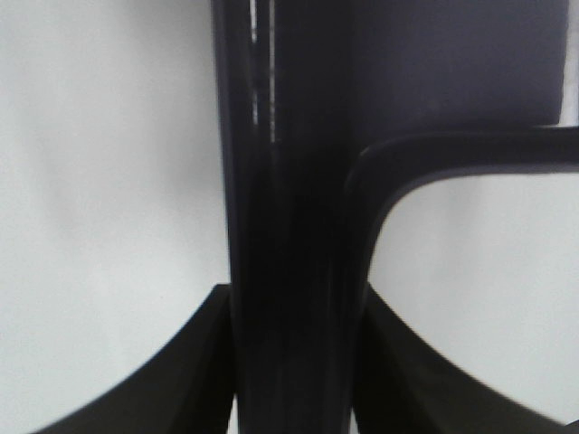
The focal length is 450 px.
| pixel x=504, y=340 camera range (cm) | 24 |
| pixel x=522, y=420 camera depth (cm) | 6 |
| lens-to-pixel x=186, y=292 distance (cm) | 21 |
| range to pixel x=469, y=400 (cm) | 7 |
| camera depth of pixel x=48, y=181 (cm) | 19 |
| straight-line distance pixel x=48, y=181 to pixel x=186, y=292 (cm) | 8 |
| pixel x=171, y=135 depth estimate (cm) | 19 |
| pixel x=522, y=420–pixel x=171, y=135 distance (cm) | 16 |
